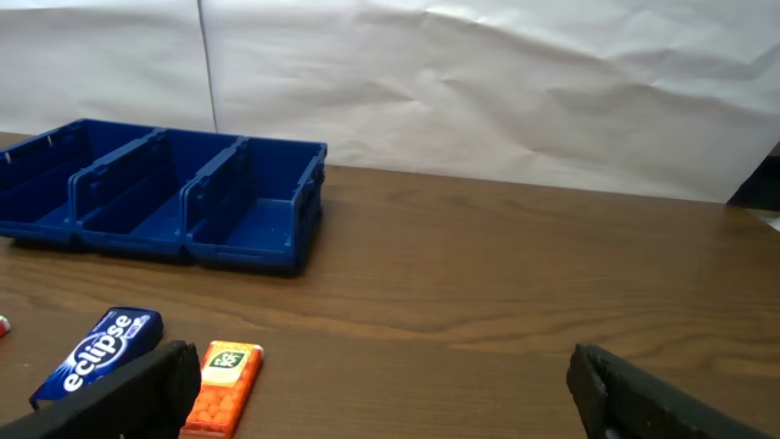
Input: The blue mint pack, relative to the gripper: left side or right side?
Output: Left.
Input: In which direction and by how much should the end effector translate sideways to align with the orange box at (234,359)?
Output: Left 0.108 m.
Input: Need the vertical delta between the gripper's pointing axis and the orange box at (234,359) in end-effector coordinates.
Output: Down 0.138 m.
